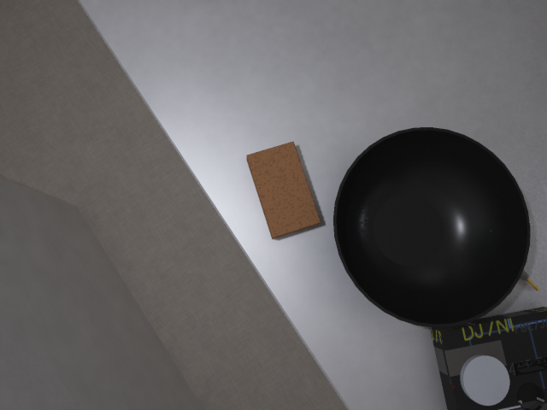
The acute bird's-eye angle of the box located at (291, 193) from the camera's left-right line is 72°.
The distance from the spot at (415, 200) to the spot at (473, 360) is 17cm.
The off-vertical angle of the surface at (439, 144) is 25°.
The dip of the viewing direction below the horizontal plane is 81°.
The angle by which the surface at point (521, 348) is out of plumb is 90°.
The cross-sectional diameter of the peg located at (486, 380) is 5cm.
